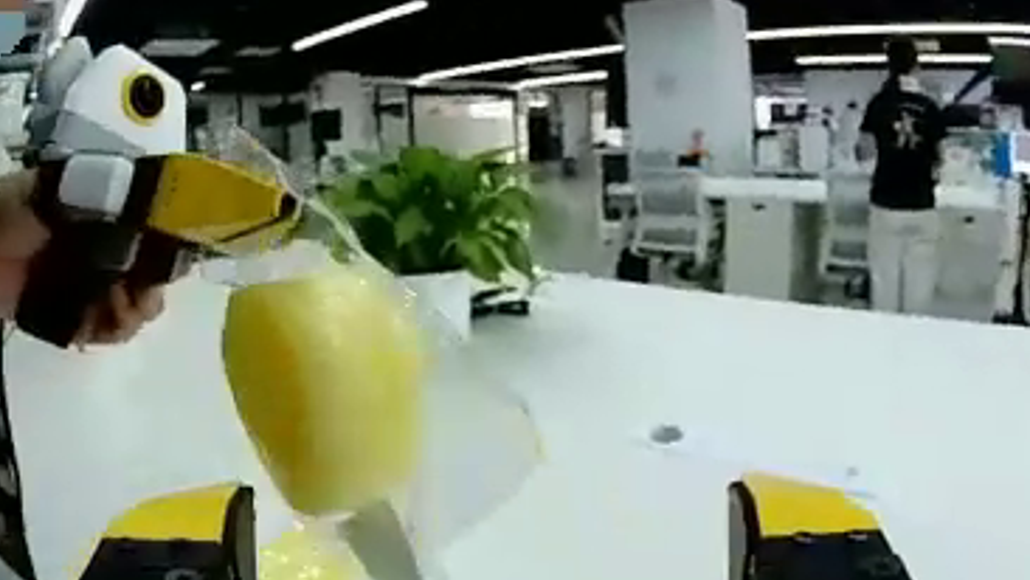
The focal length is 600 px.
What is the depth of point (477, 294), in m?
1.129
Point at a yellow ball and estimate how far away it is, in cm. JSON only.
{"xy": [319, 350], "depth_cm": 15.4}
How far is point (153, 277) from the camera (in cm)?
21.7
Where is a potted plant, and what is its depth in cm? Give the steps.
Position in the image: (443, 218)
Opposite edges: (401, 153), (500, 283)
Apparent size = √((500 - 401)² + (283 - 153)²) = 163 px
Actual size ≈ 24.0 cm
Depth = focal length · actual size / apparent size = 600 · 24.0 / 163 = 88.3 cm
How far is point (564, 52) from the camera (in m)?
5.680
